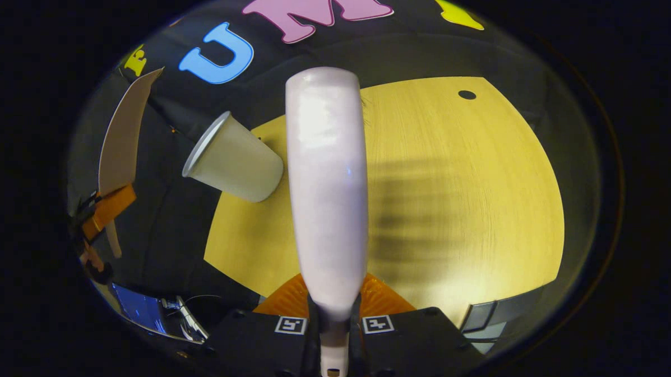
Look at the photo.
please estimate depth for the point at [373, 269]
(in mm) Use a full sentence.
From the viewpoint of this photo, the point at [373, 269] is 264 mm away.
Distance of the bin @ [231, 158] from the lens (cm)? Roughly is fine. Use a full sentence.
The distance from the camera to the bin @ [231, 158] is 37 cm.
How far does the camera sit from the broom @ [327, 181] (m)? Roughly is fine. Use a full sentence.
The depth of the broom @ [327, 181] is 0.08 m.
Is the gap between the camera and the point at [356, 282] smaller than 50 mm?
no
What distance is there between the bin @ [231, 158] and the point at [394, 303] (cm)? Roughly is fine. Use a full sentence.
The distance of the bin @ [231, 158] from the point at [394, 303] is about 43 cm.
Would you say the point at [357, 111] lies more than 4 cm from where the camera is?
yes
